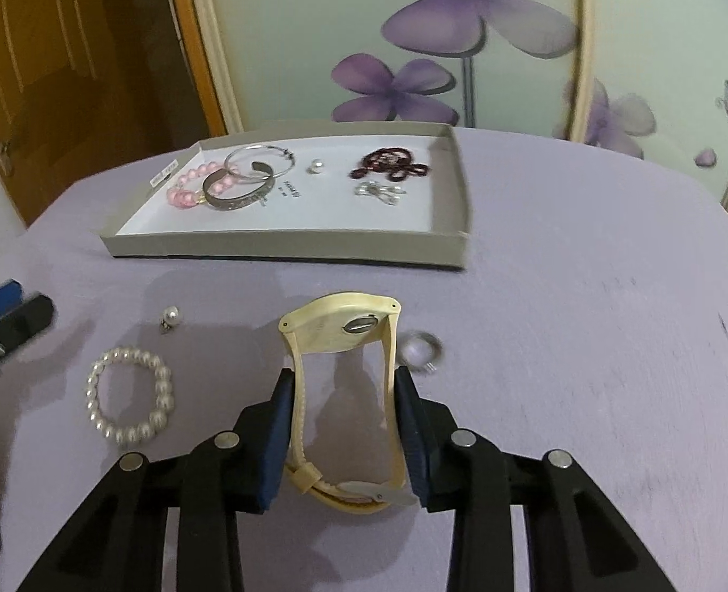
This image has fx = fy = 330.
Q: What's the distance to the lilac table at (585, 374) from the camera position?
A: Approx. 13.7 centimeters.
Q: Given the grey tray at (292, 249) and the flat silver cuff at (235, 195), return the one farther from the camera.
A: The flat silver cuff.
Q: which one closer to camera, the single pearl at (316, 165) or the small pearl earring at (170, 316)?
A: The small pearl earring.
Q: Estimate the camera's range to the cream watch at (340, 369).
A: Approx. 15.3 centimeters.
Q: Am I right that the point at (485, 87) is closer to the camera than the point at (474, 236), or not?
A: No.
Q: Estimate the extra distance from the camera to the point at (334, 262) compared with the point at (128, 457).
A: Approx. 14.4 centimeters.
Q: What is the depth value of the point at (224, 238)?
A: Approx. 19.6 centimeters.
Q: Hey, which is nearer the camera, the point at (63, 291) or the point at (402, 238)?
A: The point at (402, 238).
